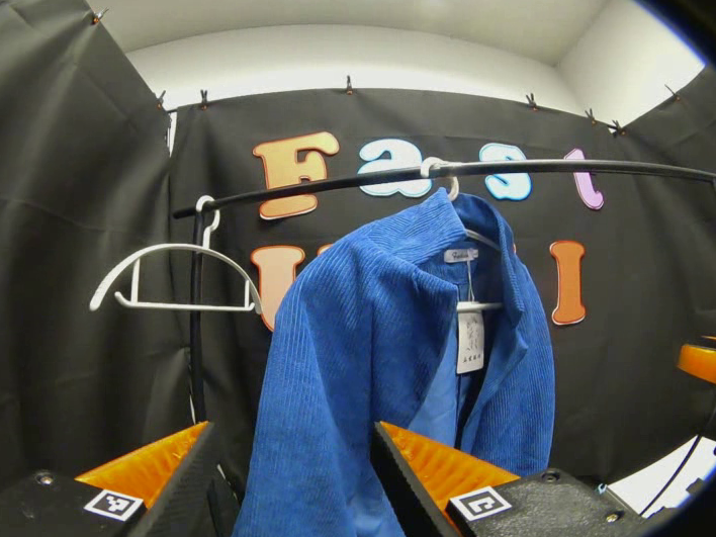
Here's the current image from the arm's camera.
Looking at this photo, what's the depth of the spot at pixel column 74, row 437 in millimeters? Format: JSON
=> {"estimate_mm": 350}
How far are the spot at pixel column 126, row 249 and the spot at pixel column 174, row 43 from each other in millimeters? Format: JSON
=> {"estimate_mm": 1436}
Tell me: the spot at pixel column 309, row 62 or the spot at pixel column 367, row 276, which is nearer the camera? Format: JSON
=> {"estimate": "spot at pixel column 367, row 276"}
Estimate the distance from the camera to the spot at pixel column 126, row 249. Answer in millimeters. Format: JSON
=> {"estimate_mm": 678}
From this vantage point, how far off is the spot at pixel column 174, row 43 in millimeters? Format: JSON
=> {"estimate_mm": 1112}
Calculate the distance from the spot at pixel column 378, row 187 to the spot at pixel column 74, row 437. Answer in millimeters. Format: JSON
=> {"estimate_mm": 1050}
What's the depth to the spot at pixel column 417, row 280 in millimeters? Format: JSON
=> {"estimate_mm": 219}
